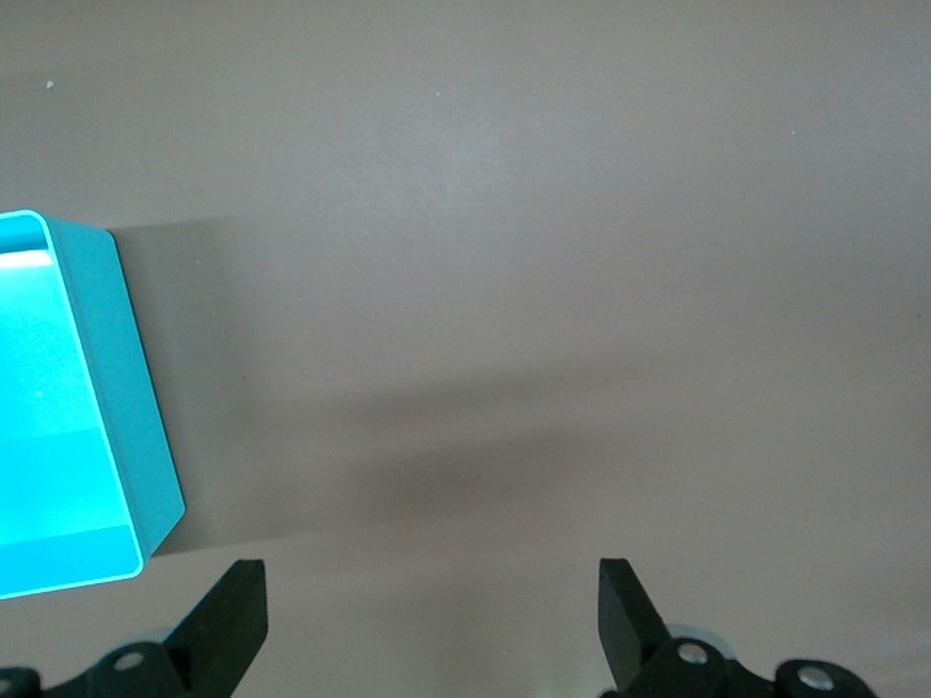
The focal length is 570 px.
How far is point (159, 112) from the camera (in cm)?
51.9
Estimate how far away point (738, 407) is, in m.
0.584
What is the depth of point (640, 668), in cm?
11.3
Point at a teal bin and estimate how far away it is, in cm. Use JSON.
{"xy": [92, 500], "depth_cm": 58.8}
